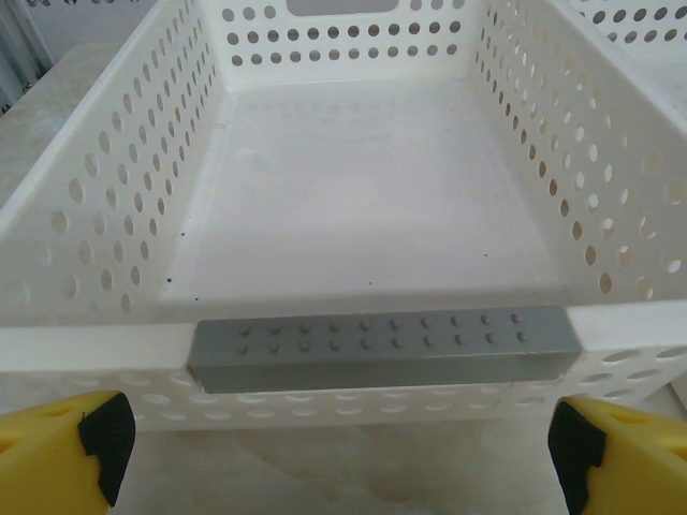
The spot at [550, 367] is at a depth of 9 centimetres.
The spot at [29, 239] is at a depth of 12 centimetres.
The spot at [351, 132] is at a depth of 28 centimetres.
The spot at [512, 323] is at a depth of 9 centimetres.
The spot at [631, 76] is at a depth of 15 centimetres.
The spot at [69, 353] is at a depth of 9 centimetres.
